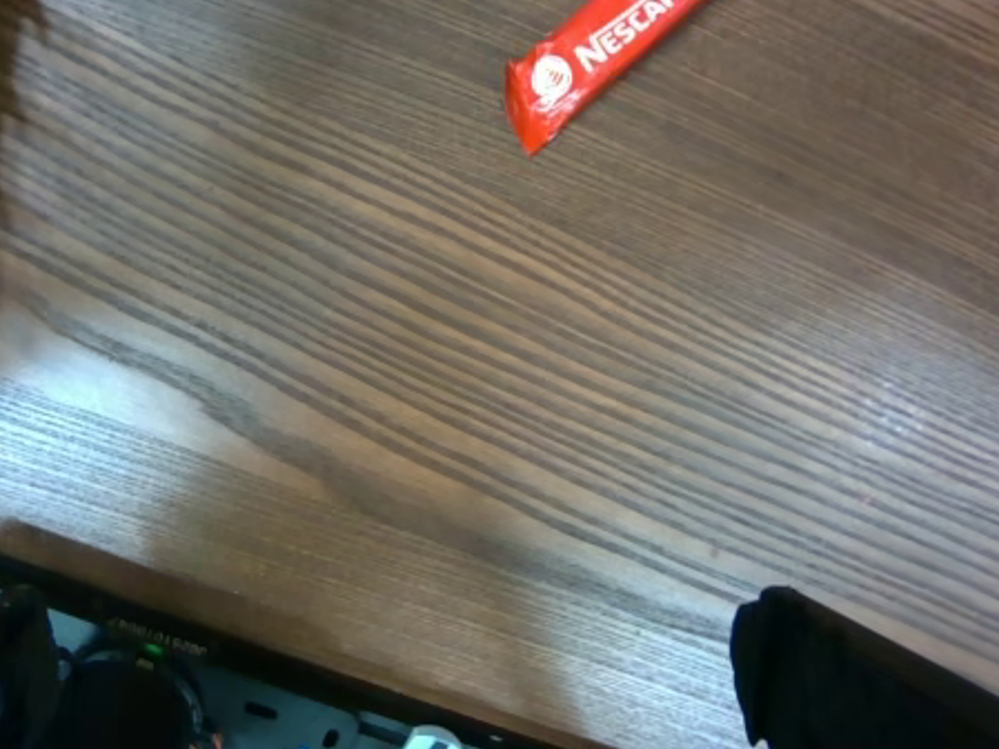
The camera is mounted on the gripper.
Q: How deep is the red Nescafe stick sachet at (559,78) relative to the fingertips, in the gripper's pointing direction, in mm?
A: 219
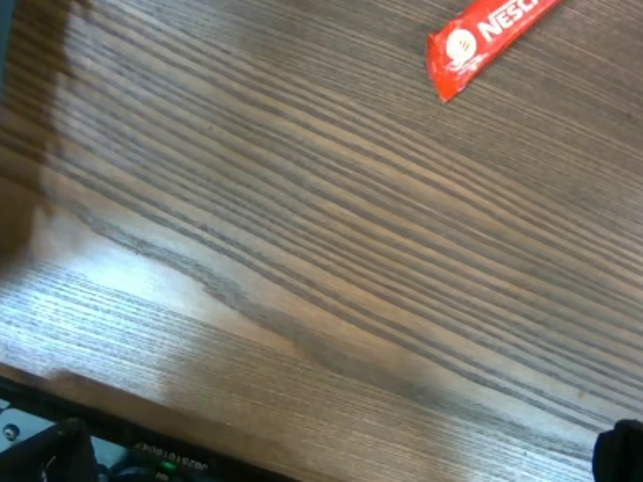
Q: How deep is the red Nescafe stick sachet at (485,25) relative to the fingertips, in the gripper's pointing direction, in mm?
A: 220
